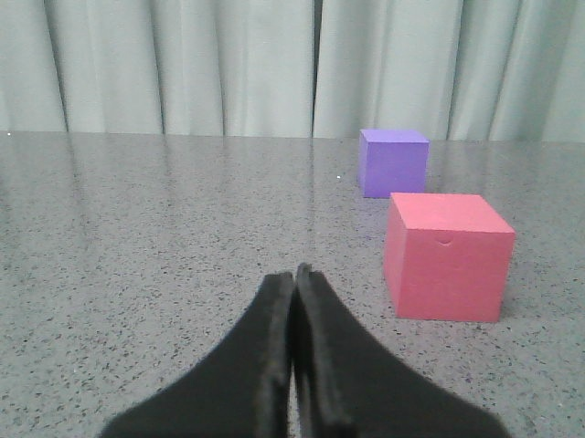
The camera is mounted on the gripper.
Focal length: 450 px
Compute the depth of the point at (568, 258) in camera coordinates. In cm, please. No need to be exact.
35cm.
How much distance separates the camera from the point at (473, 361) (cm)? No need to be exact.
24cm.
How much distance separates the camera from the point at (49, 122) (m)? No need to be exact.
0.73m.
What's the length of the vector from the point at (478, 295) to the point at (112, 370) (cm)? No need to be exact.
20cm.
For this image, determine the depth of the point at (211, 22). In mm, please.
670mm.
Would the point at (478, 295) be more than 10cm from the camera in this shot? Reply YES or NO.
YES.
